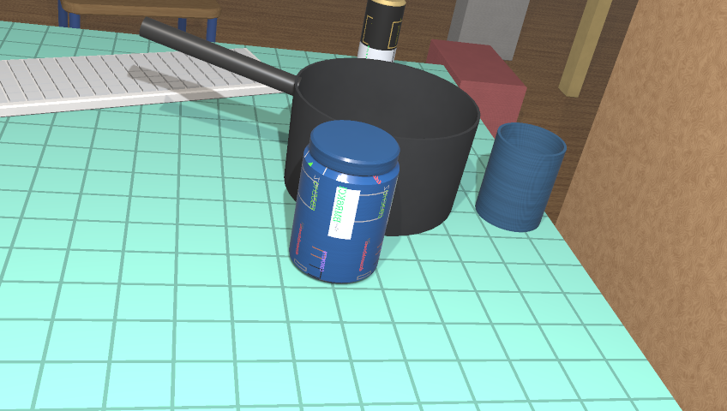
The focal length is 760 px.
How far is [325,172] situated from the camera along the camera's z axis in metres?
0.644

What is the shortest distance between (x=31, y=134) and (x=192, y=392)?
1.374ft

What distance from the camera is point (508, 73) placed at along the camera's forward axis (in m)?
2.824

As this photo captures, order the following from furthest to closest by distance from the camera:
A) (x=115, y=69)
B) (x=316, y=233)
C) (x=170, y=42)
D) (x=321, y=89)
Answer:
(x=115, y=69) → (x=321, y=89) → (x=170, y=42) → (x=316, y=233)

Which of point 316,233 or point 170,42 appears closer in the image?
point 316,233

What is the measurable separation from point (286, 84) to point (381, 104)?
15.4cm

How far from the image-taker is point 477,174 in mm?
940

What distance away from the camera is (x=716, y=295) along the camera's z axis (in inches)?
41.42

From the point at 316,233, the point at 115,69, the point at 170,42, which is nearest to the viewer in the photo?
the point at 316,233

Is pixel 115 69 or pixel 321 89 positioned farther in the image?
pixel 115 69

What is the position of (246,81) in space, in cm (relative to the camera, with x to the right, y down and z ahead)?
(-15.6, -16.5, 101.0)

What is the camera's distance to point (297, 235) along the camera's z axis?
27.35 inches

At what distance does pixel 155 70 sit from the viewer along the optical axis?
98.9 centimetres

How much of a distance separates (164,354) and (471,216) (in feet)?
1.291

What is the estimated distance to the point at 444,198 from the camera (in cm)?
79.7

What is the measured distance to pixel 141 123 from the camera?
0.897 m

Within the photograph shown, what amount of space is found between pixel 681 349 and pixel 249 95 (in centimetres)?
72.4

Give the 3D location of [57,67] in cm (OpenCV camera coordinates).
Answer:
(-38.2, -17.2, 94.6)

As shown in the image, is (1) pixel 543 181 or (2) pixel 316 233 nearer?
(2) pixel 316 233

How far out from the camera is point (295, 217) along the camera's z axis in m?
0.696

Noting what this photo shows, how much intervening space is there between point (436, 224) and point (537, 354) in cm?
19.9

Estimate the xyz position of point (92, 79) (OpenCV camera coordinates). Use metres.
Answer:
(-0.334, -0.156, 0.935)

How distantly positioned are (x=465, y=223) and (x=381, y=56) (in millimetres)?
341
